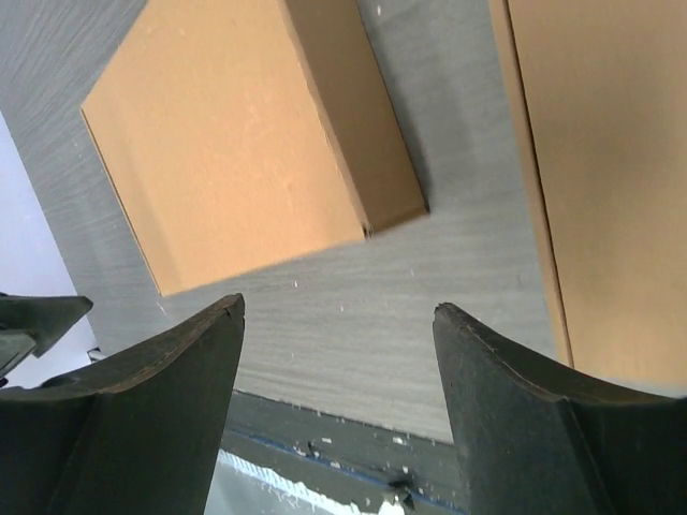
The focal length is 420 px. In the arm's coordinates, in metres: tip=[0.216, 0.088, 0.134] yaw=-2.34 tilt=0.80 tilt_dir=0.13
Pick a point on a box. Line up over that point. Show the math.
Box: pixel (239, 117)
Where the gripper would land: (476, 223)
Error right in the picture ≈ -0.120 m
Error up in the picture ≈ 0.054 m
Picture right, in the arm's axes = (cos(yaw), sin(yaw)) = (cos(-2.34), sin(-2.34)) = (-0.696, -0.718)
Picture up, in the arm's axes = (-sin(yaw), cos(yaw)) = (0.718, -0.696)
Move = error right · picture right + error up · picture up = -0.120 · (-0.696, -0.718) + 0.054 · (0.718, -0.696) = (0.122, 0.049) m
Target = tip + move = (0.216, 0.088) + (0.122, 0.049) = (0.338, 0.137) m
Length of the move = √(0.122² + 0.049²) = 0.131 m
Lined up before the move (within 0.02 m)? 0.131 ≥ 0.02, so no
